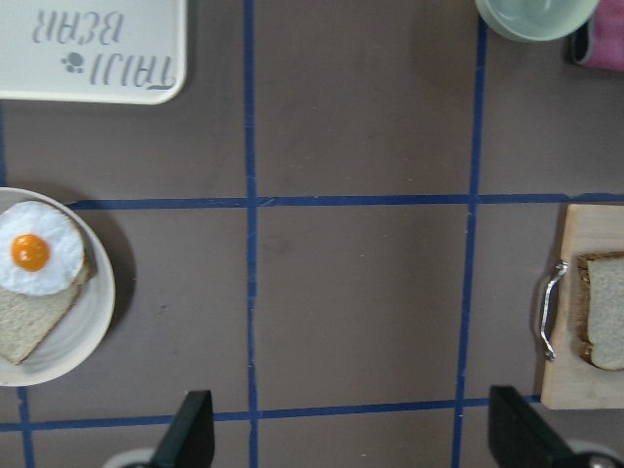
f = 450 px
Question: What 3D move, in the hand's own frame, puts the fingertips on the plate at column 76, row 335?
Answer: It's 25.8 cm left, 8.1 cm down and 29.9 cm forward.

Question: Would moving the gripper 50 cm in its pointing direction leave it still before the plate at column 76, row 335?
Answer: nope

